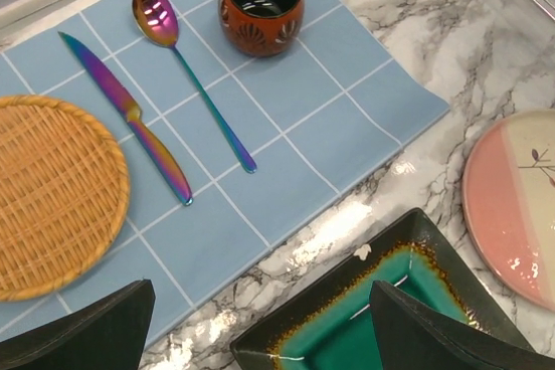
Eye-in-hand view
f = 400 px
(1) Identify the direction, left or right, in which the flowered plate located at (530, 174) must move to be horizontally centred in the picture. Format: JSON
Solution: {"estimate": "left"}
(2) in this photo, which way does the teal plate located at (309, 357) have to slide to end up at the flowered plate located at (530, 174): right or left? Format: JSON
Solution: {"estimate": "right"}
(3) If the robot picked up the flowered plate located at (530, 174) and carried it over to the teal plate located at (309, 357), would it move up or down in the image? Format: JSON
Solution: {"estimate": "down"}
(4) Would the gripper fingertips undershoot the flowered plate located at (530, 174) given a forward move of 130 millimeters? Format: JSON
Solution: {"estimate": true}
